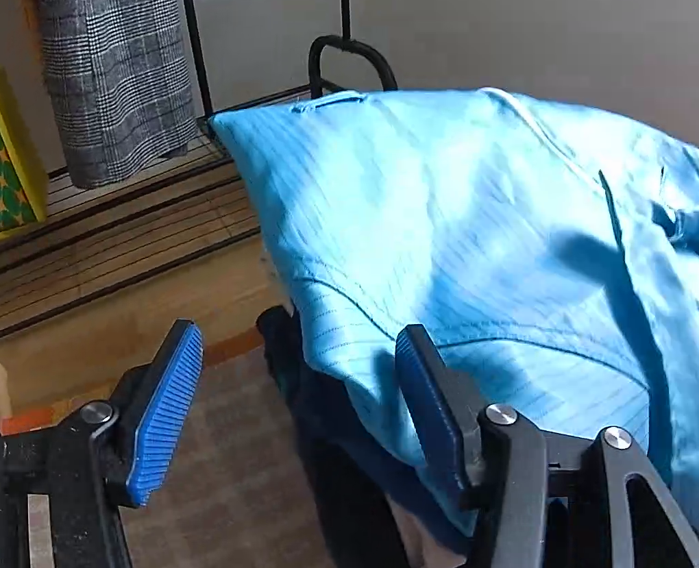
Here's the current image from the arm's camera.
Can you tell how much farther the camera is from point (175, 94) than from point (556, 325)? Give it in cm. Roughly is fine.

43

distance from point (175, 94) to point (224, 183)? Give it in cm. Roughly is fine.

47

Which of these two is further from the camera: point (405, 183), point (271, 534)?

point (271, 534)

